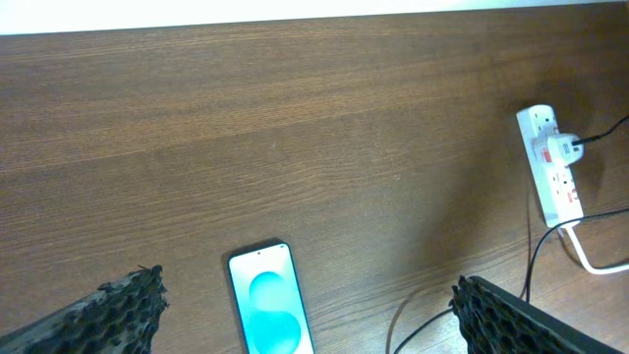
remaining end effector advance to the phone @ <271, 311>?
~196 millimeters.

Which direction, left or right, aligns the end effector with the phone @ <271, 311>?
Left.

